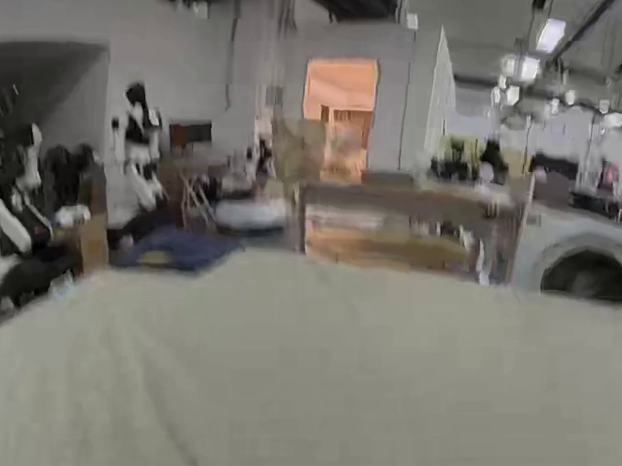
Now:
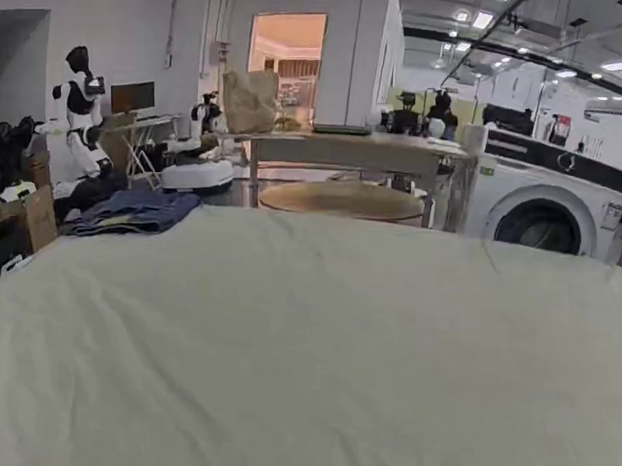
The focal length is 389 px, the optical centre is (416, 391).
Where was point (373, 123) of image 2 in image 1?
[424, 169]
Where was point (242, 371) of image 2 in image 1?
[250, 430]
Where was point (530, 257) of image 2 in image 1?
[569, 305]
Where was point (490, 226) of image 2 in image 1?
[537, 276]
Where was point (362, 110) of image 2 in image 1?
[414, 157]
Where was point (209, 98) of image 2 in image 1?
[264, 140]
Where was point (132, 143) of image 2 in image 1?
[188, 179]
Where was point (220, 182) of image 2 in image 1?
[273, 222]
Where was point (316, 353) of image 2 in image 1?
[332, 415]
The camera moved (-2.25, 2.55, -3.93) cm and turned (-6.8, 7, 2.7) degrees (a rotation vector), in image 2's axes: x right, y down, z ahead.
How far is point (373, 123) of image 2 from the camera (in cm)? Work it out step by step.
Same point in image 1: (424, 169)
Lens distortion: too large to triangulate
Depth by eye ≈ 220.2 cm
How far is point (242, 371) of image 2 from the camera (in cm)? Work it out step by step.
Same point in image 1: (250, 430)
Lens distortion: too large to triangulate
Depth by eye ≈ 36.8 cm
